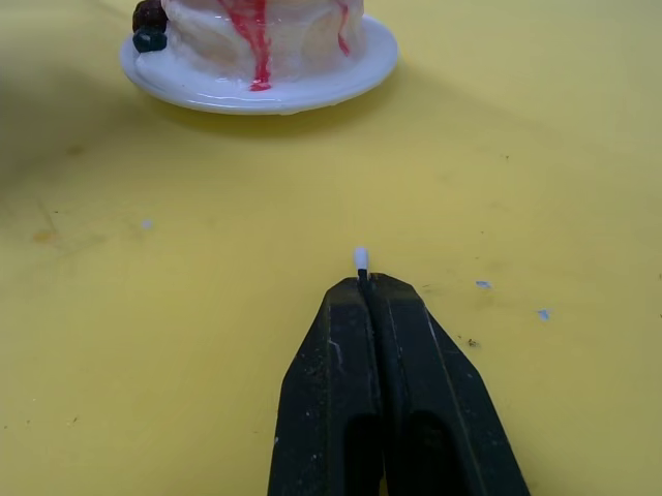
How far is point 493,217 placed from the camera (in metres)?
0.131

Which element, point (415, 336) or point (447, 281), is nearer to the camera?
point (415, 336)

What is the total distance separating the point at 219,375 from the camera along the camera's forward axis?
93 mm

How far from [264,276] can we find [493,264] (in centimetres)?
6.6

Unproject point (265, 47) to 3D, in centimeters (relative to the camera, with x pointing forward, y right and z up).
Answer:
(14.4, -2.4, 7.2)

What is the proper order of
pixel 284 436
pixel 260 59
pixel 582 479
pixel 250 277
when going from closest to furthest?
pixel 284 436
pixel 582 479
pixel 250 277
pixel 260 59

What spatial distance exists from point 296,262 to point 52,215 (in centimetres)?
8.1

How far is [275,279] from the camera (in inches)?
4.35

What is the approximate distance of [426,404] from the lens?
0.198 feet

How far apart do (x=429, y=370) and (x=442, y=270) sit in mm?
54

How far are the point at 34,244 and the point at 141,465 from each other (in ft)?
0.250

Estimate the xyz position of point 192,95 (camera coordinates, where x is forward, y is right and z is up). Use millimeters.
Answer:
(154, -54, 58)

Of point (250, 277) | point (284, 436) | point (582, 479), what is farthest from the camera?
point (250, 277)

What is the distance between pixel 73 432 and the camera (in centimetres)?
8.5

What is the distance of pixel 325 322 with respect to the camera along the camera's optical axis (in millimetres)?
75

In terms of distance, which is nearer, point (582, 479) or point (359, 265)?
point (582, 479)

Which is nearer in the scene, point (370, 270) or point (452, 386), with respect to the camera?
point (452, 386)

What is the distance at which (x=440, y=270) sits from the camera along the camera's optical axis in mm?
116

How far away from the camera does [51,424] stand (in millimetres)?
86

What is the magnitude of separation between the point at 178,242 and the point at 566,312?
112mm

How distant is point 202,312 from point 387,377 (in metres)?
0.057

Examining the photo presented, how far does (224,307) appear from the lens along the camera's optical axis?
10.5 centimetres

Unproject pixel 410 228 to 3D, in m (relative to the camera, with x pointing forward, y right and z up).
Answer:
(0.125, 0.024, 0.006)
